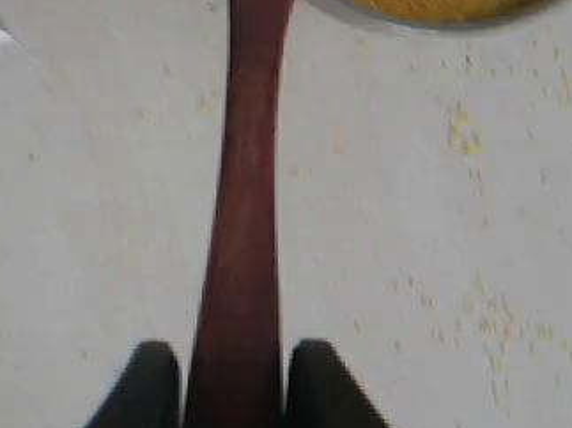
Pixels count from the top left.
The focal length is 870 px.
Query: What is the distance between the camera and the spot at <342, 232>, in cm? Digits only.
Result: 30.8
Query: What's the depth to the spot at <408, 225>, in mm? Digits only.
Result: 314
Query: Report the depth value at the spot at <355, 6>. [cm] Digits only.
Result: 24.5
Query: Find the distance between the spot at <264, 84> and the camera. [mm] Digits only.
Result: 106
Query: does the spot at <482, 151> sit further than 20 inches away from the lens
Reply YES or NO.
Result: NO
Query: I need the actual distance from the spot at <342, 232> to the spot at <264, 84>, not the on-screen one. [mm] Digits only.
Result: 205
